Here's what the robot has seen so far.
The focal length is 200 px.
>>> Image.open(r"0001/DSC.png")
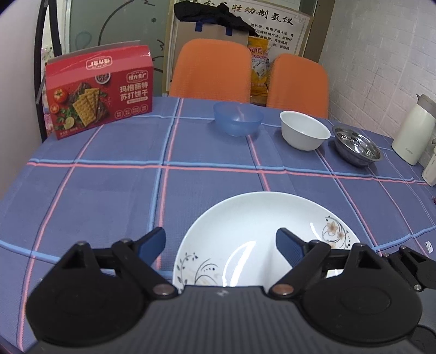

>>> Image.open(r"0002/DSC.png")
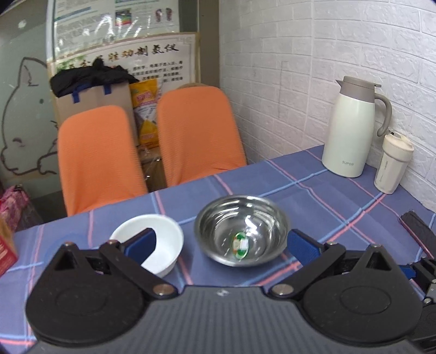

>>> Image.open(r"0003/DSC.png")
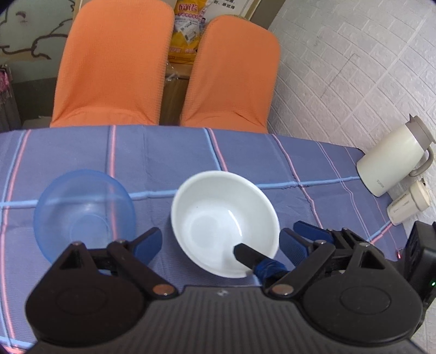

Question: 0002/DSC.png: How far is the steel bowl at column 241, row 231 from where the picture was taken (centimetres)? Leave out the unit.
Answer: 33

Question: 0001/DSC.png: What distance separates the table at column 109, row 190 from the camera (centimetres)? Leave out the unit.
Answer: 24

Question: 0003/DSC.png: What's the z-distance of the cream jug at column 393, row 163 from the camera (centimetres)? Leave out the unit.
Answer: 40

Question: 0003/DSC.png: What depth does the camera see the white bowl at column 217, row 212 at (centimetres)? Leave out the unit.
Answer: 24

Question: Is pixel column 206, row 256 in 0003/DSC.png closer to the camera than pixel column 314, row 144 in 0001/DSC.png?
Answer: Yep.

